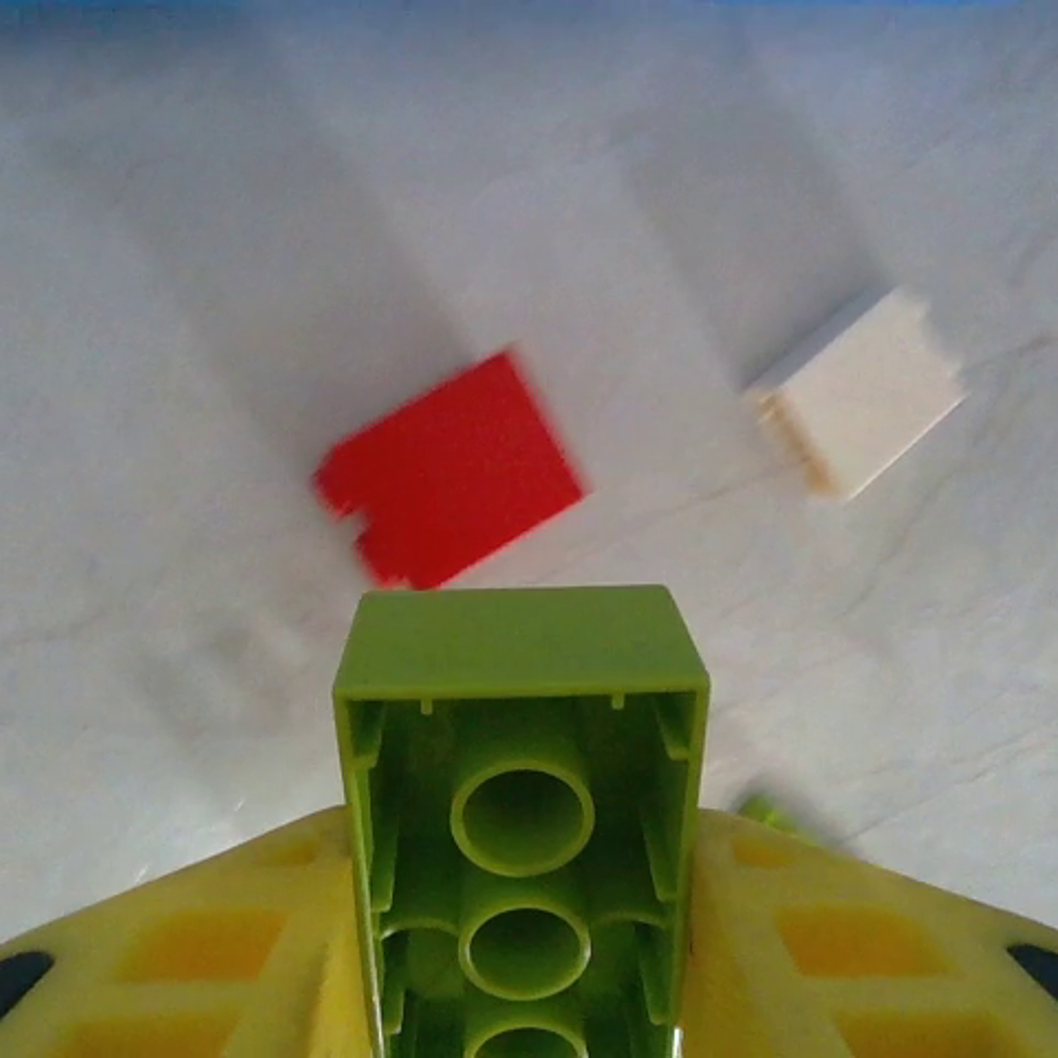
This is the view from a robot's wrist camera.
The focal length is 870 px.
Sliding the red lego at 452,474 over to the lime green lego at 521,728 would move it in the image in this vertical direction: down.
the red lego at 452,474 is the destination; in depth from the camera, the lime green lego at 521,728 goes farther
